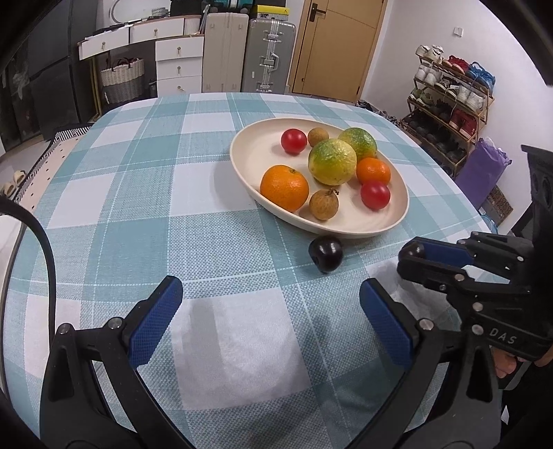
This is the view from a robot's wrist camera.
Looking at the dark plum, how wide is it?
Answer:
The dark plum: about 3.0 cm.
I'd like the distance from the camera to the teal checked cloth.
Answer:
It's roughly 21.9 cm from the lens.
Which one is more in the foreground, the dark plum or the cream plate?
Answer:
That would be the dark plum.
